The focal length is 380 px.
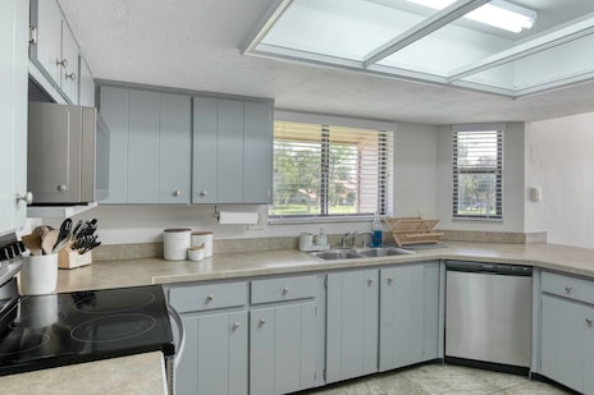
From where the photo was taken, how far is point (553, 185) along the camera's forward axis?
12.0ft

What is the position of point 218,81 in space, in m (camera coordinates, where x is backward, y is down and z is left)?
(-2.42, -0.74, 0.49)

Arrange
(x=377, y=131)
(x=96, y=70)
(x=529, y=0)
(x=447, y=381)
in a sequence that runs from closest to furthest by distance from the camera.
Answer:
(x=529, y=0) → (x=96, y=70) → (x=447, y=381) → (x=377, y=131)

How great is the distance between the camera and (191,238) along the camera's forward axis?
2756 millimetres

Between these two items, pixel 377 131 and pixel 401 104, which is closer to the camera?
pixel 401 104

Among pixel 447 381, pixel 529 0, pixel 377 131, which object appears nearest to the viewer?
pixel 529 0

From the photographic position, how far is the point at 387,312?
2.78 m

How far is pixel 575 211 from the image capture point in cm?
382

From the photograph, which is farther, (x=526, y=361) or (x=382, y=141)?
(x=382, y=141)

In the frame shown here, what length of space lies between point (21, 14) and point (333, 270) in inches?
83.0

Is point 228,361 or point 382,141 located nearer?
point 228,361

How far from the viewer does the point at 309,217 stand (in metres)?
3.27

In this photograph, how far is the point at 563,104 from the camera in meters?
2.78

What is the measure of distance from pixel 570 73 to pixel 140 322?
276cm

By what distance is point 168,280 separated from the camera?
218 centimetres

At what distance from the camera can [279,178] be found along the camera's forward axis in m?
3.19

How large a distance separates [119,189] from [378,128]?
222 centimetres

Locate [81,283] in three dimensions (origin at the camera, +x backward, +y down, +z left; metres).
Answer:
(-2.09, 0.46, 1.14)

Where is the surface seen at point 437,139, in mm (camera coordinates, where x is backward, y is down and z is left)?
(-3767, -586, -1433)

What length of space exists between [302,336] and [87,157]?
1.77 m

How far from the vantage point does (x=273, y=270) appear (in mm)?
2423

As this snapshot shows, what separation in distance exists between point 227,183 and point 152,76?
0.84m

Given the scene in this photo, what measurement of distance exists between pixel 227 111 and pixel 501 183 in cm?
264
